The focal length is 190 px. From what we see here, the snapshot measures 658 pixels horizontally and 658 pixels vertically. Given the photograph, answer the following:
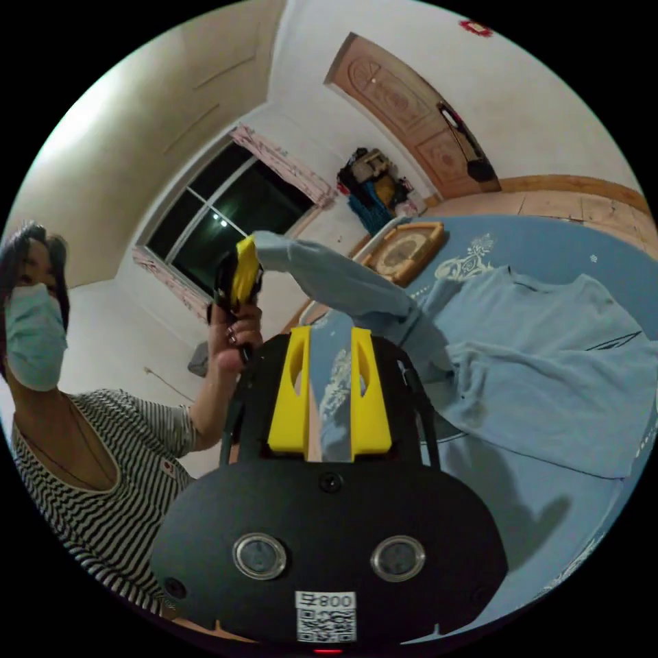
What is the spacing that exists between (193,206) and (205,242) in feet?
2.16

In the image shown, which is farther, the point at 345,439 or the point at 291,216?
the point at 291,216

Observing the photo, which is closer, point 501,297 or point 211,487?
point 211,487

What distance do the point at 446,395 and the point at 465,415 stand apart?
5.8 centimetres

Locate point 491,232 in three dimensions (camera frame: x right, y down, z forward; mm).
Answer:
(497, -317, 420)

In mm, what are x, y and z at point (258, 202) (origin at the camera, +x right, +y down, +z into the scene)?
(-1087, -2003, 2382)

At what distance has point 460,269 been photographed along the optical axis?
467 mm

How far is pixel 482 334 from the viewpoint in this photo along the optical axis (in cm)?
32.2

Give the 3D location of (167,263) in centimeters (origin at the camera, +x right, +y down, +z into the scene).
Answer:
(-267.5, -117.4, 233.9)

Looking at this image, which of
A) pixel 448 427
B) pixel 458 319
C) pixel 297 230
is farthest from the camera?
pixel 297 230

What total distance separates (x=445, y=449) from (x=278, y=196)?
3.29 metres

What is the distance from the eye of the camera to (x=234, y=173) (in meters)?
2.10

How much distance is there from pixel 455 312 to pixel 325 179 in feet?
9.53

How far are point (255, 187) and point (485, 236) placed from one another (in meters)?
3.11

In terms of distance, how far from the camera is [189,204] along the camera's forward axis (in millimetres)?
2094

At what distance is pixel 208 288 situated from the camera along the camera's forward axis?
271.4 centimetres

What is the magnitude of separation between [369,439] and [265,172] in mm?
3444

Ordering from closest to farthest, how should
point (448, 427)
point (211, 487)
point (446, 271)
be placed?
point (211, 487) → point (448, 427) → point (446, 271)

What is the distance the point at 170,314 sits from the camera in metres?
2.46

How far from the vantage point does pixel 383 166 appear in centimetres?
171.6

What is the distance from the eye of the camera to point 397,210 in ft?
6.71

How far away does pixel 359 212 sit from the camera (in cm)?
239.1

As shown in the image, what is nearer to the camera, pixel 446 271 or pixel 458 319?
pixel 458 319
